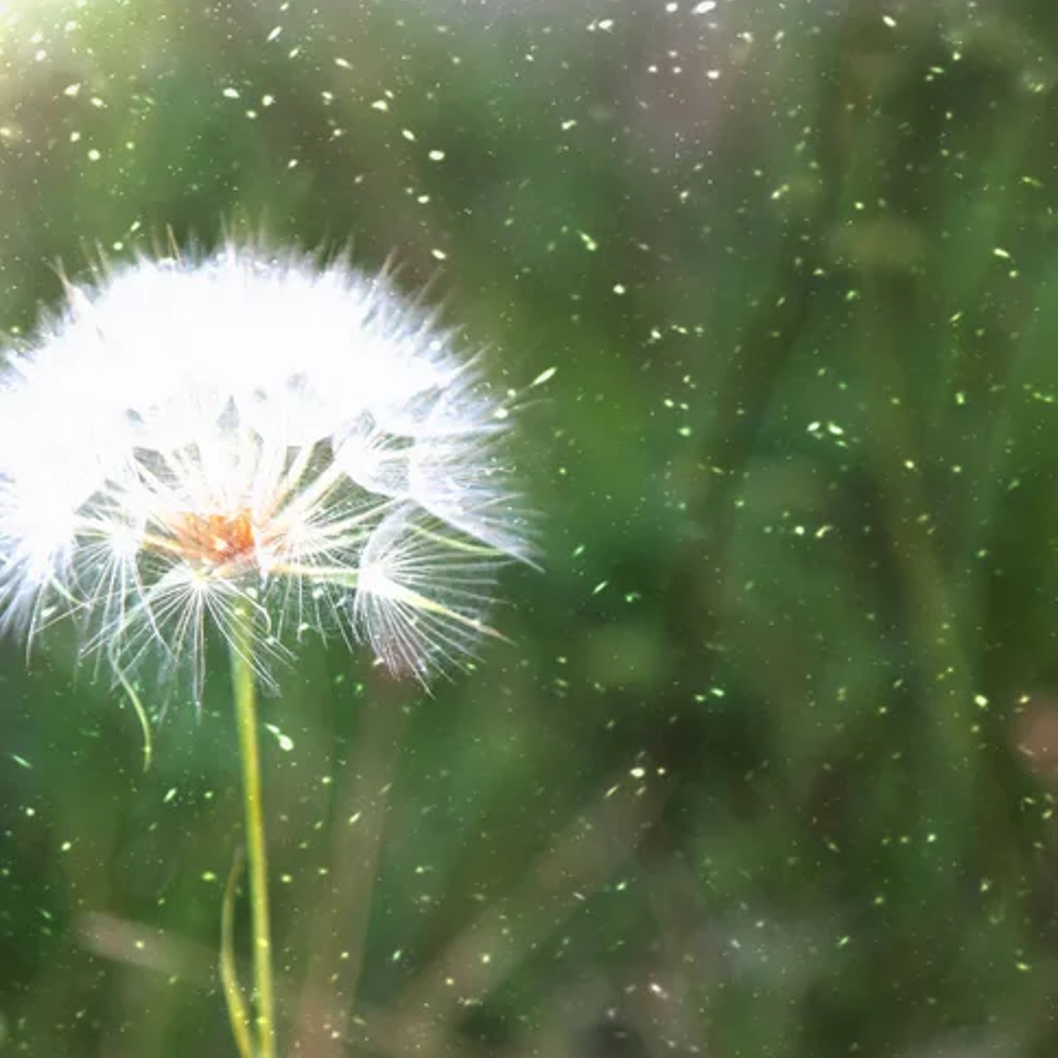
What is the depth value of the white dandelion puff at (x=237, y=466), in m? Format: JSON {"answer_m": 0.170}
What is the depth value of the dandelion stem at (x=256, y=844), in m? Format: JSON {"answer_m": 0.174}
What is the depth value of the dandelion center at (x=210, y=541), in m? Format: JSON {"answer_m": 0.169}
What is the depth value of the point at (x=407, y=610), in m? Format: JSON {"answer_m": 0.172}
